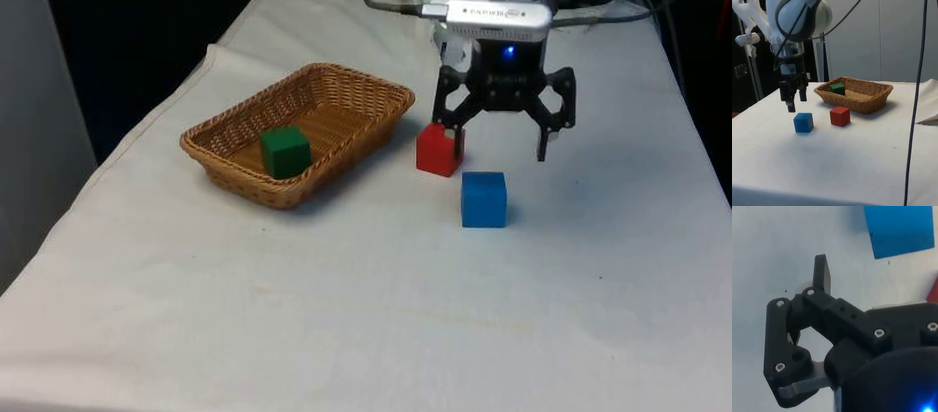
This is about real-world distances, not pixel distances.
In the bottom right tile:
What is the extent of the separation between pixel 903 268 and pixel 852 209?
3.27 inches

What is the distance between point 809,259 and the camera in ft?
1.18

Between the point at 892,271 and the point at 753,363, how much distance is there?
0.729 ft

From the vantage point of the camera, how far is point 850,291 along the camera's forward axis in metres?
0.39

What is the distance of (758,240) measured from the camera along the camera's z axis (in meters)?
0.35

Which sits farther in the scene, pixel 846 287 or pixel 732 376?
pixel 732 376

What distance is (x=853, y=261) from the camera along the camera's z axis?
0.36 meters

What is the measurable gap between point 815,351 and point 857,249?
0.16m

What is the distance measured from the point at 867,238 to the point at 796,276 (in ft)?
0.28

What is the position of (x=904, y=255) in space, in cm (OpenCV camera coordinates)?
(6.9, -5.3, 35.3)

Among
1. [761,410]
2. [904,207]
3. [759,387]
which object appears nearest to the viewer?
[904,207]

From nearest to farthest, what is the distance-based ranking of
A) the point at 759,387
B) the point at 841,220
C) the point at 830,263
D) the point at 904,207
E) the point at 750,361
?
1. the point at 904,207
2. the point at 841,220
3. the point at 830,263
4. the point at 750,361
5. the point at 759,387

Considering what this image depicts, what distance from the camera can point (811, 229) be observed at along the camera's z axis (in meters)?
0.34

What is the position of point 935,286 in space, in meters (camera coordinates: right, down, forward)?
(0.105, -0.024, 0.370)

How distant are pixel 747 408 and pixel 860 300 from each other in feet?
0.87

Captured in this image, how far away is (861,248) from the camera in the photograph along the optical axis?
349 millimetres

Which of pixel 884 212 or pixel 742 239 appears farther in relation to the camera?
pixel 742 239

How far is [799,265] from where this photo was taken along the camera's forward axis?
1.192 feet

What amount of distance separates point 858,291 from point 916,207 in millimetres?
136

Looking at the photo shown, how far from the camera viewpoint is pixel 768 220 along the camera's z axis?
331 mm

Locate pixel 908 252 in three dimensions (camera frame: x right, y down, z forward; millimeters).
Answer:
(61, -47, 293)

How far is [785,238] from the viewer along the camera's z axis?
1.125 feet

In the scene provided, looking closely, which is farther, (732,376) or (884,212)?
(732,376)
